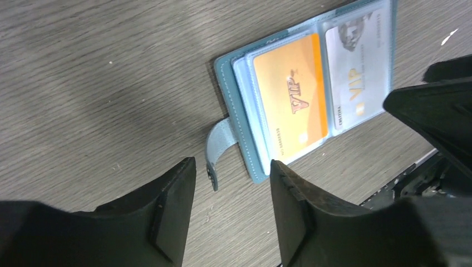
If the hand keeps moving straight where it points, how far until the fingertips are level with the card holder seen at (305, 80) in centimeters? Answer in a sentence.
The forward distance from the fingertips along the approach axis to the card holder seen at (305, 80) is 6 centimeters.

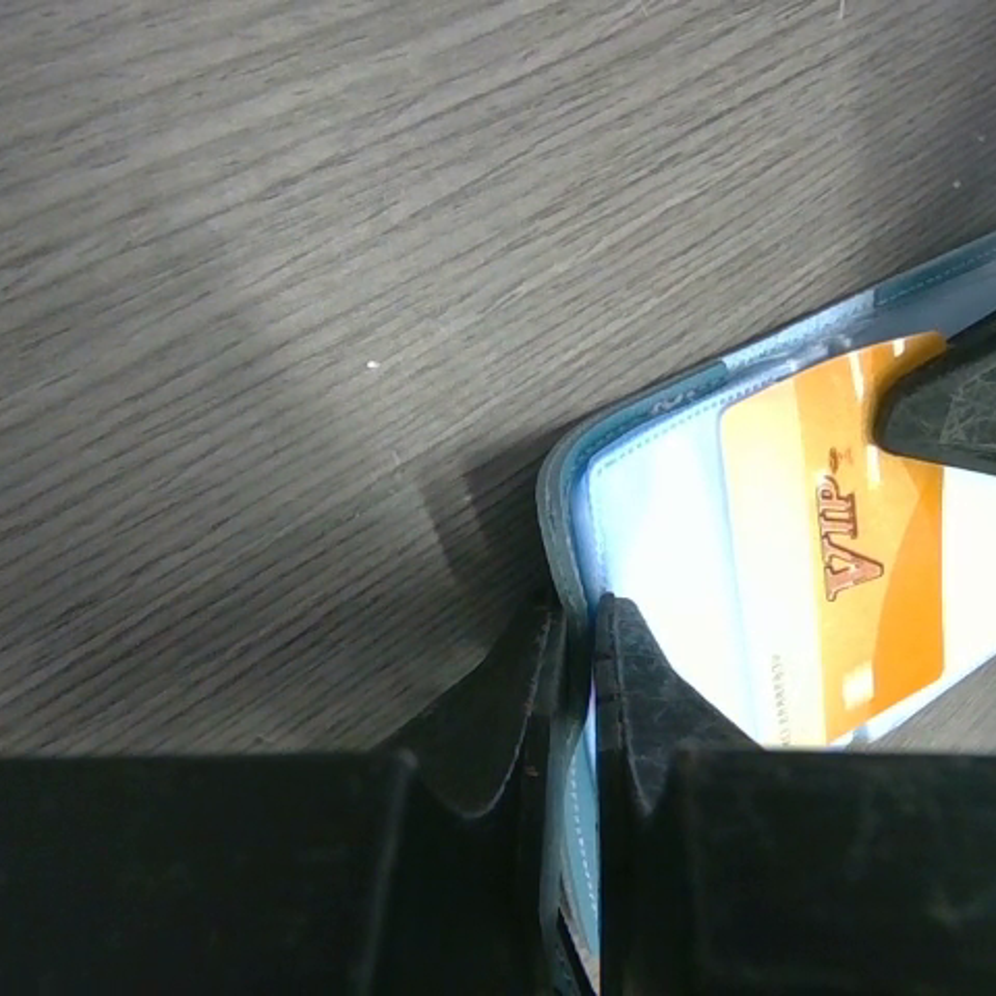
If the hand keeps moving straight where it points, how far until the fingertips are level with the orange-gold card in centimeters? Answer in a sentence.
The forward distance from the fingertips along the approach axis to the orange-gold card is 3 centimeters.

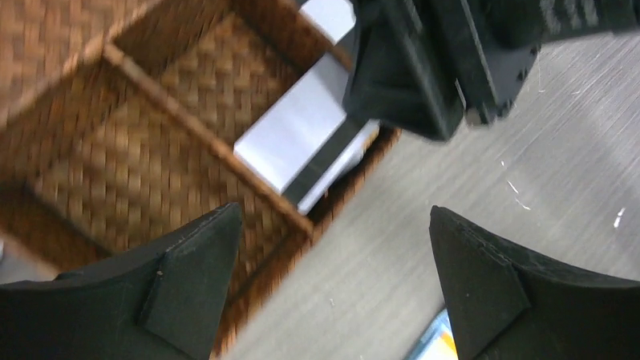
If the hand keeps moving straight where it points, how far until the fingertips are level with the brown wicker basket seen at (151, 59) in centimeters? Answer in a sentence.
The forward distance from the fingertips along the approach axis to the brown wicker basket is 12 centimeters.

